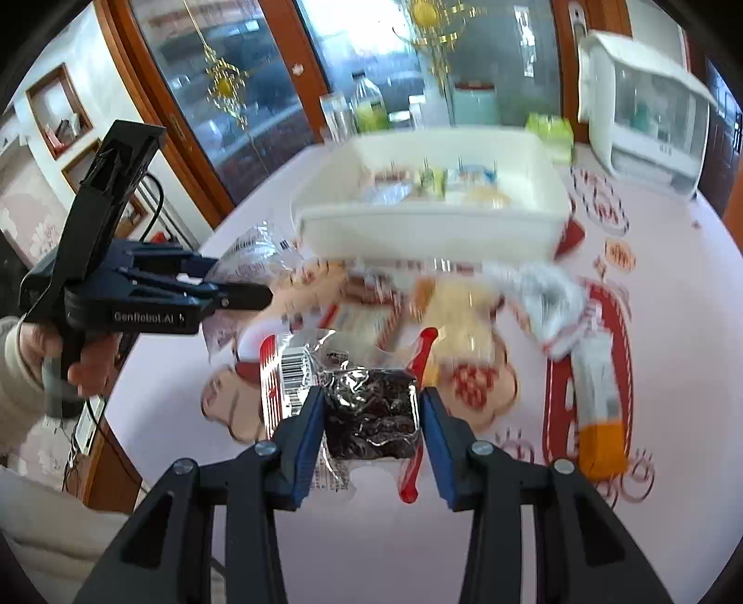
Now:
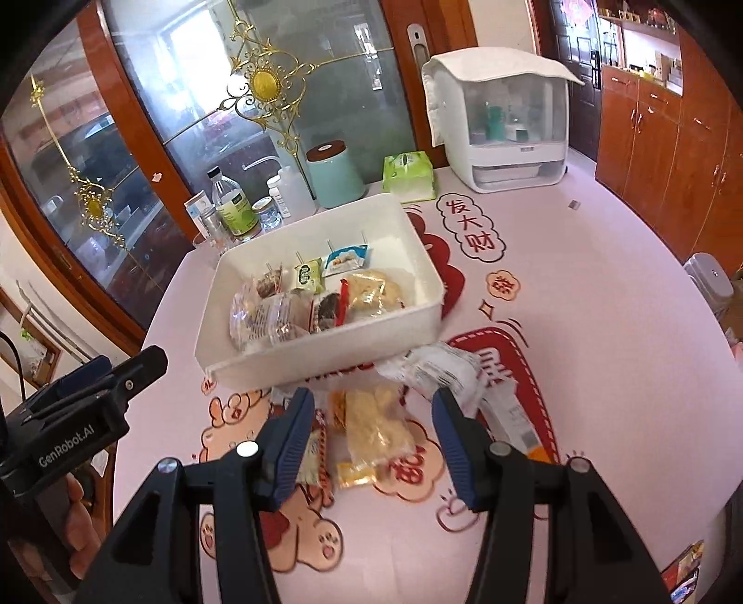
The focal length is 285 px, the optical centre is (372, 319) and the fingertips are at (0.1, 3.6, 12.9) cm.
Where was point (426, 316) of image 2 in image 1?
[547, 228]
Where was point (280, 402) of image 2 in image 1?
[360, 274]
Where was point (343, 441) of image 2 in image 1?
[414, 330]
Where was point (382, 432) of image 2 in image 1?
[466, 327]
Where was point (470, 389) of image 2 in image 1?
[574, 316]
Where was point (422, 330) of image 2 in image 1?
[536, 247]
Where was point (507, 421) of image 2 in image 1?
[597, 375]
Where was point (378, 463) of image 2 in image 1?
[445, 363]
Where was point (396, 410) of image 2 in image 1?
[485, 317]
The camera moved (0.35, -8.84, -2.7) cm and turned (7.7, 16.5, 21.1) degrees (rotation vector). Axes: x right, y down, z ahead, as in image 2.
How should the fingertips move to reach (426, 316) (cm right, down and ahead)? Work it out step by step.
In image 1: (547, 228)
Lens distortion: too large to triangulate
Depth by eye ≈ 28.8 cm
Right of the camera = (x - centre x) * depth / focal length = (426 - 372) * 28.8 / 285 = 5.5 cm
Down from the camera = (y - centre y) * depth / focal length = (316 - 319) * 28.8 / 285 = -0.3 cm
Offset = (right, down, depth) - fingertips = (5.5, -0.3, 28.8) - (0.1, 3.6, 12.9) = (5.4, -3.9, 15.9) cm
Between the fingers? no
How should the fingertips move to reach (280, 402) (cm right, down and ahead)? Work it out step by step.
In image 1: (360, 274)
Lens distortion: too large to triangulate
Depth by eye ≈ 32.7 cm
Right of the camera ≈ -11.3 cm
Down from the camera ≈ 10.2 cm
Offset = (right, down, depth) - fingertips = (-11.3, 10.2, 32.7) - (0.1, 3.6, 12.9) = (-11.4, 6.6, 19.8) cm
Between the fingers? no
